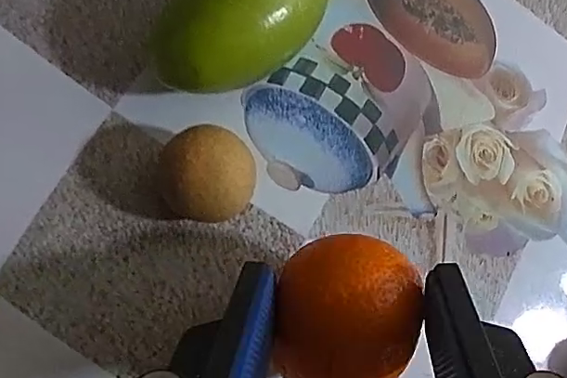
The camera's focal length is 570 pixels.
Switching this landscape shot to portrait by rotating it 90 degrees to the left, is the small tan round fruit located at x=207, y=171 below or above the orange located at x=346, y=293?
Below
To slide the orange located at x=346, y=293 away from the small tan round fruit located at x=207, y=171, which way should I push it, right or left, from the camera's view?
Right
